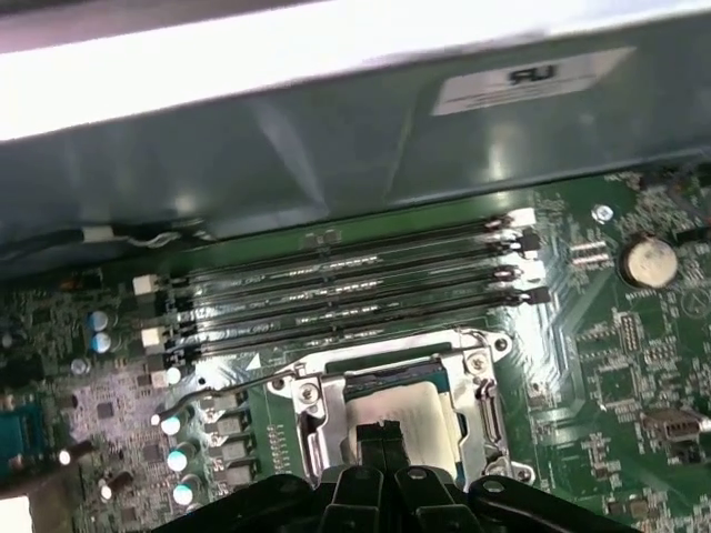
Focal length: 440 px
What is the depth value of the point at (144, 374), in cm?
Roughly 18.6 cm.
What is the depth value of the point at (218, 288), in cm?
Roughly 18.4 cm.
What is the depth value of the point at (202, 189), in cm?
Roughly 11.2 cm.
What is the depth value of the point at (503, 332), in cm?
Roughly 18.4 cm.
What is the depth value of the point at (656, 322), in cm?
Roughly 18.4 cm.
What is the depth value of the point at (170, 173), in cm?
Roughly 9.5 cm.
